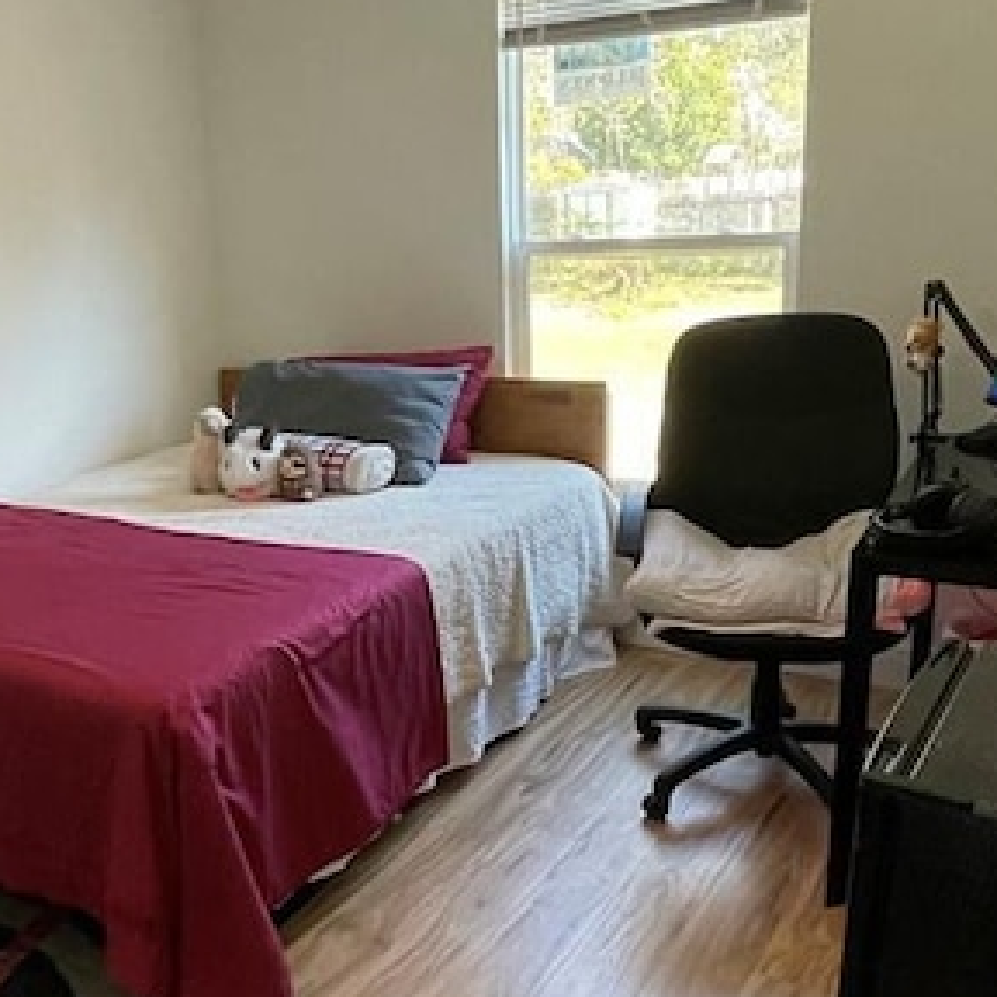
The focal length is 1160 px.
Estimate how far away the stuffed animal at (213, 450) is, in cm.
339.6
